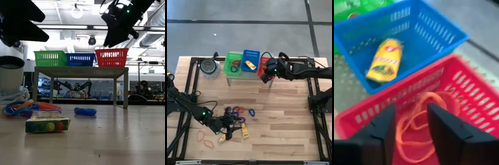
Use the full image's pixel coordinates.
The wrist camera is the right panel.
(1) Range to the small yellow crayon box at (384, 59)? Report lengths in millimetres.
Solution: Close to 197 millimetres.
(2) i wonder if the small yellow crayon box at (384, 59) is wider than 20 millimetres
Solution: Yes.
